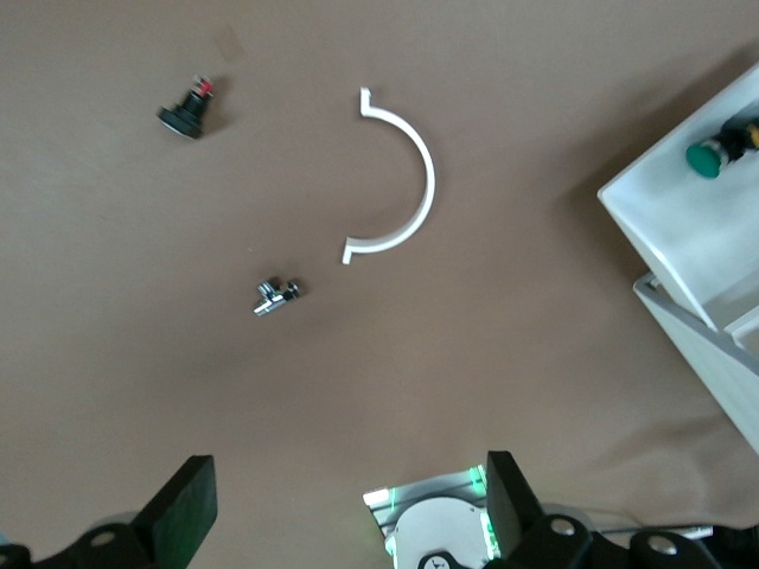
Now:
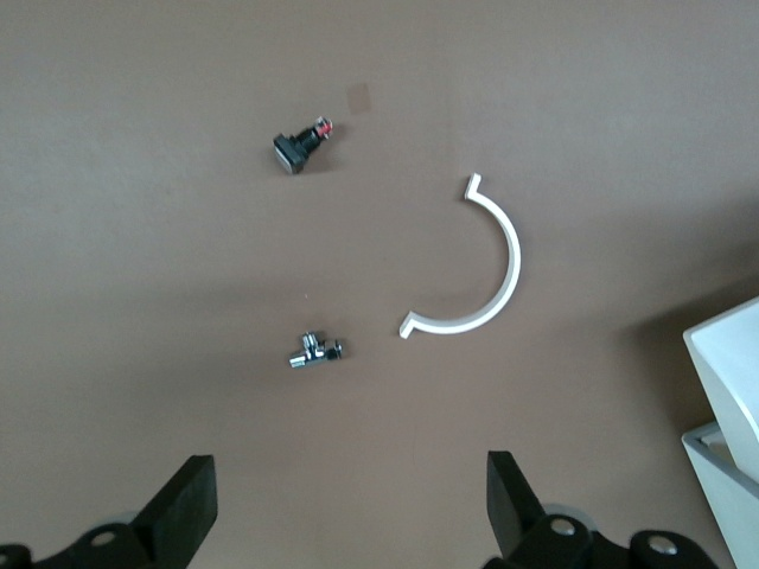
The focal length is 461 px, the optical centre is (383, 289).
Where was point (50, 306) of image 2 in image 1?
[36, 319]
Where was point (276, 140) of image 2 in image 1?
[161, 115]
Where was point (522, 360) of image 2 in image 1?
[465, 254]
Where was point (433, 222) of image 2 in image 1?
[341, 147]
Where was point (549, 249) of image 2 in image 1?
[461, 141]
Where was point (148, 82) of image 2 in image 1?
[26, 88]
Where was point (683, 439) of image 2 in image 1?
[634, 287]
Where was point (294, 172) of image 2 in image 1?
[195, 138]
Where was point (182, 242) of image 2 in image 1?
[122, 232]
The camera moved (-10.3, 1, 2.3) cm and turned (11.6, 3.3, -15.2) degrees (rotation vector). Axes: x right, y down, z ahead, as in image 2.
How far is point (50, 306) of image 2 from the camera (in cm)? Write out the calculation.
Same point in image 1: (36, 319)
Lens distortion: small
With the camera's turn undone = (36, 319) rotated by (-11.6, -3.3, 15.2) degrees = (-21, 315)
Parallax in x = -21 - 50 = -71 px
Pixels from centre = -21 - 383 = -404 px
Depth = (focal length * move right - pixels from centre * move ahead) / parallax = (461 * (-10.3) - (-404) * 2.3) / (-71) = (-4748.3 - (-929.2)) / (-71) = -3819.1 / (-71) = 53.8 cm
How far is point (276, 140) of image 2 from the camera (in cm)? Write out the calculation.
Same point in image 1: (161, 115)
Lens distortion: small
With the camera's turn undone = (161, 115) rotated by (-11.6, -3.3, 15.2) degrees = (183, 159)
Parallax in x = 183 - 276 = -93 px
Pixels from centre = 183 - 383 = -200 px
Depth = (focal length * move right - pixels from centre * move ahead) / parallax = (461 * (-10.3) - (-200) * 2.3) / (-93) = (-4748.3 - (-460)) / (-93) = -4288.3 / (-93) = 46.1 cm
